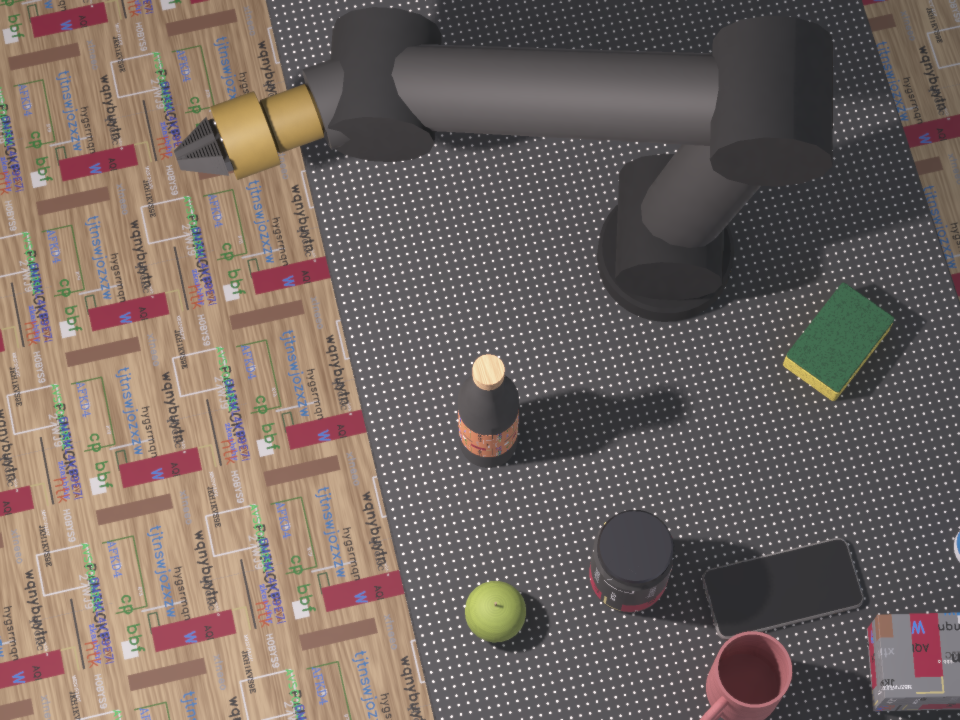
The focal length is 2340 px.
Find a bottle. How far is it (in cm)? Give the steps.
Position in the image: (488, 414)
Endpoints: (458, 411), (518, 411)
Apparent size = 518 - 458 = 60 px
Physical size ≈ 5.8 cm
Distance = focal length × physical size / apparent size = 2340 × 5.8 / 60 = 226.2 cm
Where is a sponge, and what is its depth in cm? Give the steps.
Position in the image: (838, 341)
Endpoints: (806, 382), (869, 300)
Apparent size = √((869 - 806)² + (382 - 300)²) = 103 px
Physical size ≈ 10.8 cm
Distance = focal length × physical size / apparent size = 2340 × 10.8 / 103 = 245.4 cm
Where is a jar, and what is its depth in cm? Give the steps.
Position in the image: (631, 561)
Endpoints: (593, 548), (669, 573)
Apparent size = √((669 - 593)² + (573 - 548)²) = 80 px
Physical size ≈ 7.7 cm
Distance = focal length × physical size / apparent size = 2340 × 7.7 / 80 = 225.2 cm
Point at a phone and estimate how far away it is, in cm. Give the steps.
Position in the image: (783, 588)
Endpoints: (709, 606), (855, 570)
Apparent size = √((855 - 709)² + (606 - 570)²) = 150 px
Physical size ≈ 15.3 cm
Distance = focal length × physical size / apparent size = 2340 × 15.3 / 150 = 238.7 cm
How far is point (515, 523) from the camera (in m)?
2.387
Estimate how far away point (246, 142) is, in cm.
226.7
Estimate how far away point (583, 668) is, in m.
2.339
